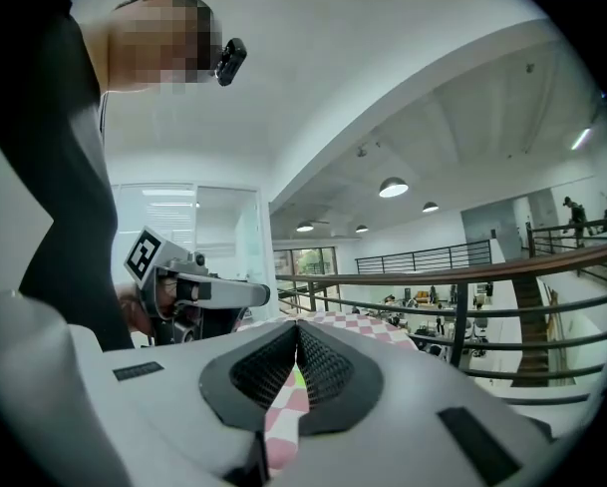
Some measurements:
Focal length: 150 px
the spot at pixel (230, 290) z distance from camera (feet): 0.5
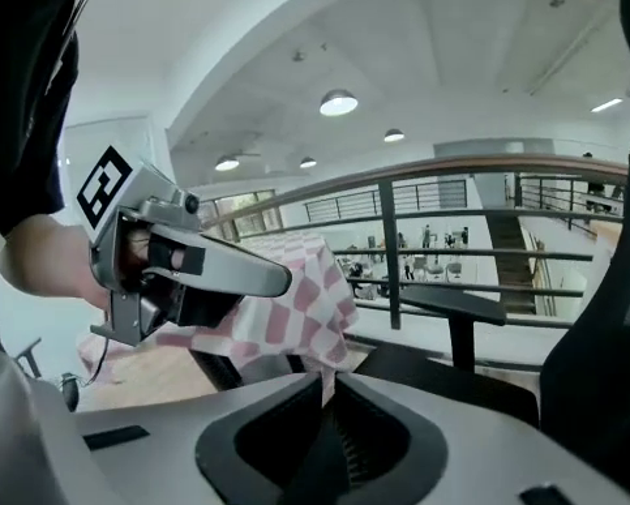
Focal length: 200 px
the spot at pixel (305, 98) z distance from camera (feet): 12.0
